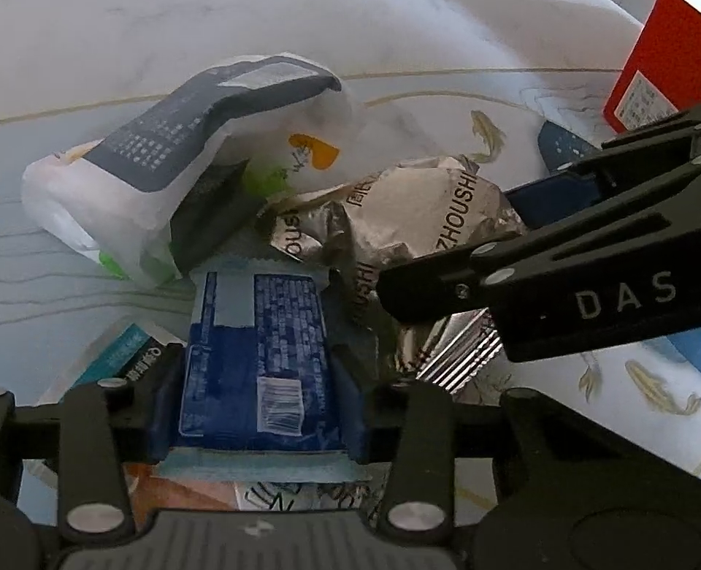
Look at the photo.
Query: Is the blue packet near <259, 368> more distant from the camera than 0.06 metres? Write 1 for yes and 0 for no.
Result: 1
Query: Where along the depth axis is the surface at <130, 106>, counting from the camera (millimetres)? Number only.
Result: 243
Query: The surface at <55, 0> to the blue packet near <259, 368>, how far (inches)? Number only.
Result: 12.2
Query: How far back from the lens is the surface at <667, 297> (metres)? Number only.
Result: 0.088
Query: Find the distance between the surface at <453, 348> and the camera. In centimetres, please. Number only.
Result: 17.7
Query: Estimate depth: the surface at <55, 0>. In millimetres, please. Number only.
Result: 291
